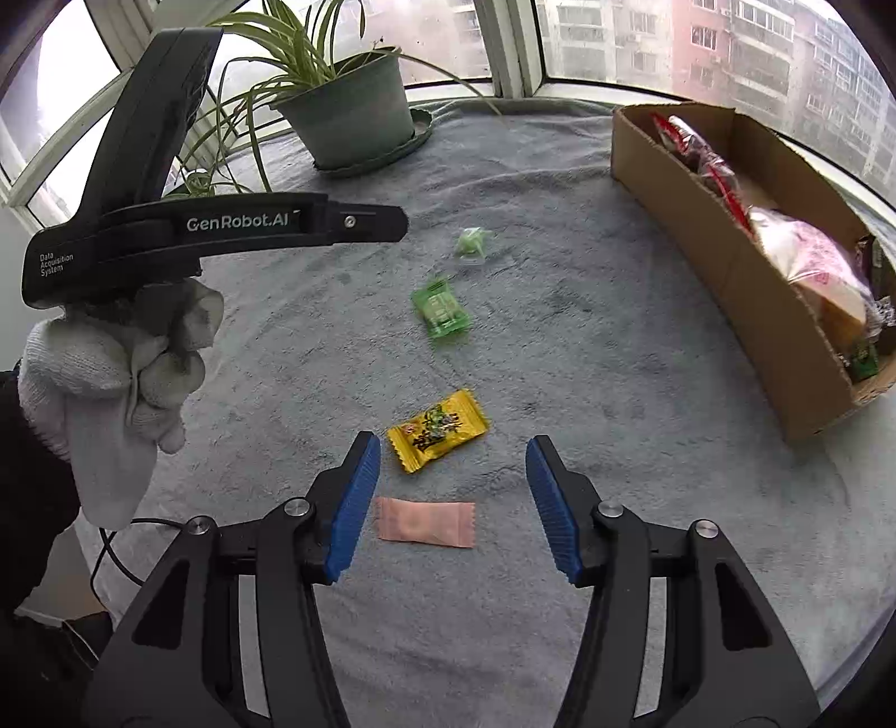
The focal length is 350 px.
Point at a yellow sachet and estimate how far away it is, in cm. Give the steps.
Position in the image: (455, 420)
Edge pixels: (396, 453), (478, 407)
Size in the image = sqrt((478 - 396)**2 + (453 - 407)**2) = 94 px
Real size ~ 4.7 cm
Distance from the camera = focal length * real size / size in the image = 350 * 4.7 / 94 = 17.5 cm
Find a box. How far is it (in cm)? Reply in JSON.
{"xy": [698, 220], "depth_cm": 15.0}
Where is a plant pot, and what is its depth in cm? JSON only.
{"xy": [353, 120], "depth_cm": 26.8}
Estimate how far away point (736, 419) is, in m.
0.133
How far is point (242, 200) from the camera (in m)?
0.082
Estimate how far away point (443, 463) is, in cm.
16.3
